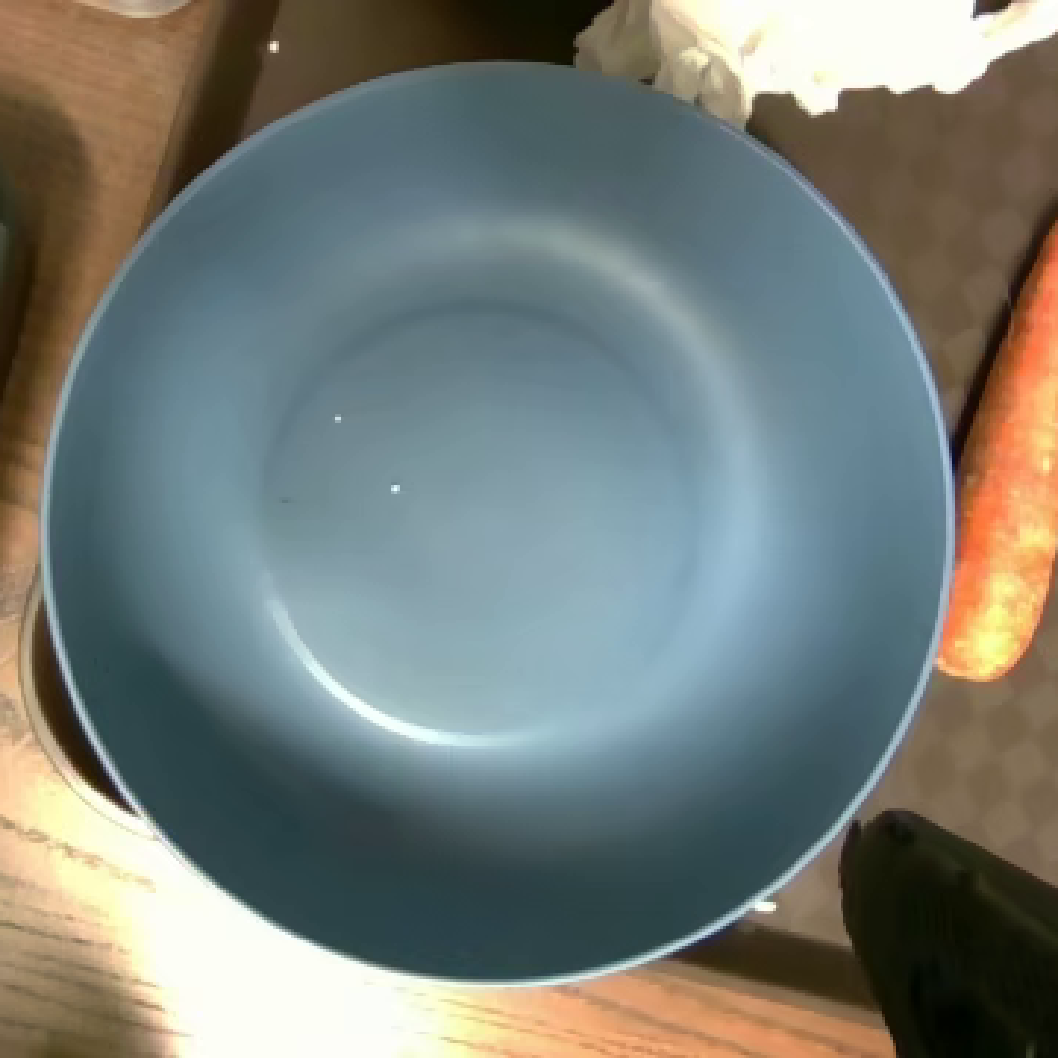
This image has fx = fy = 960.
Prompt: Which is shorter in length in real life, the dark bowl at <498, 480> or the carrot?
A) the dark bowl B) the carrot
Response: B

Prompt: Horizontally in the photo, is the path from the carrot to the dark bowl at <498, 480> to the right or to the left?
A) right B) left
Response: B

